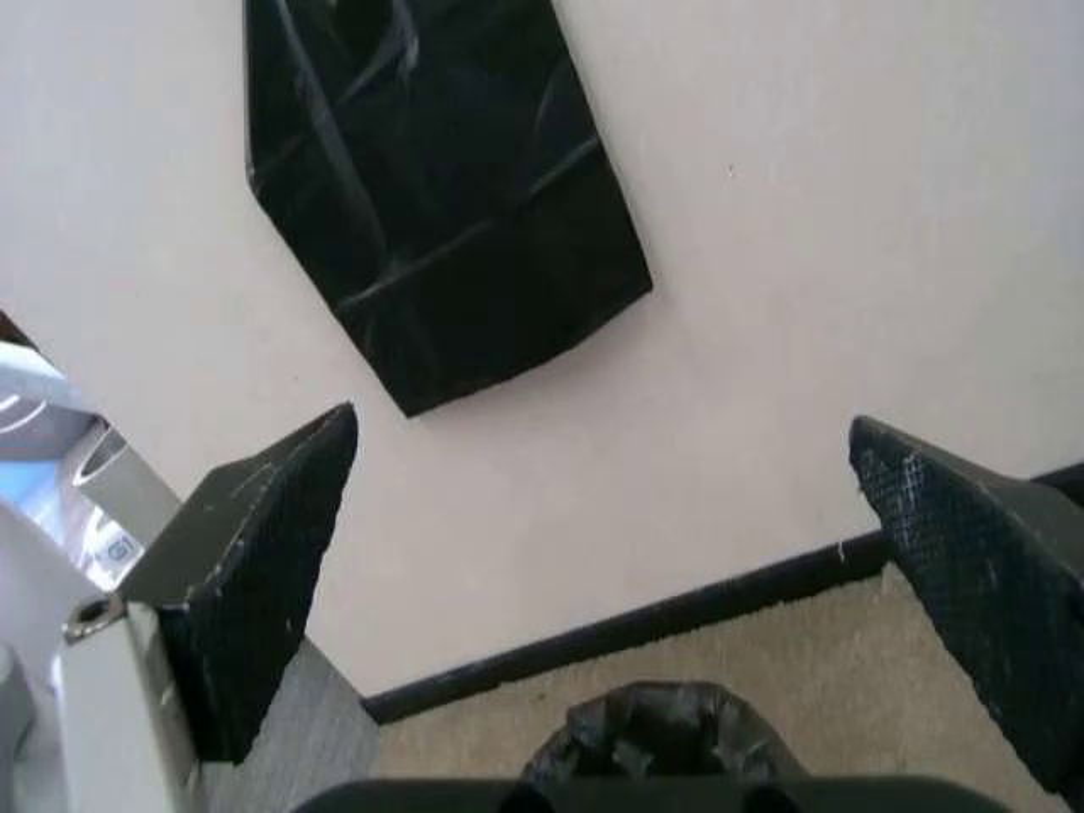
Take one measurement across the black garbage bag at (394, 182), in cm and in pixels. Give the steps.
Real size ≈ 30.6 cm
Edges: (277, 227), (588, 110)
Size in the image = sqrt((588 - 277)^2 + (227 - 110)^2) = 332 px
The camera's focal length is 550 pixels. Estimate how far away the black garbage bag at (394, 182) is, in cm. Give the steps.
Depth = focal length * real size / size in the image = 550 * 30.6 / 332 = 50.7 cm
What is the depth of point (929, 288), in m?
0.497
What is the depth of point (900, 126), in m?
0.435
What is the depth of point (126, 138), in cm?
52.7
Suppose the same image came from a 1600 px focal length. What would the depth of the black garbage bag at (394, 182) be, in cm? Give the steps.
Depth = focal length * real size / size in the image = 1600 * 30.6 / 332 = 147.5 cm
